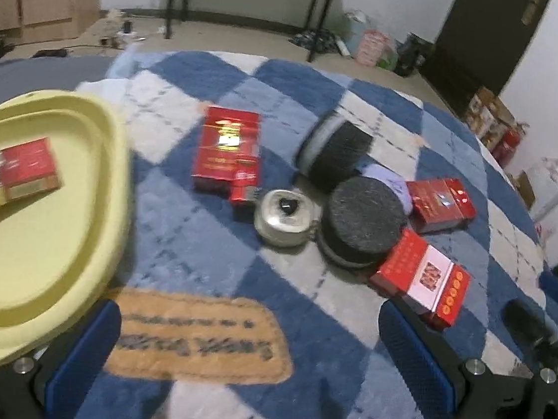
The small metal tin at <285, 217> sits ten inches from the camera.
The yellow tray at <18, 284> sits eight inches from the camera.
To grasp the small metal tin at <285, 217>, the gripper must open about two inches.
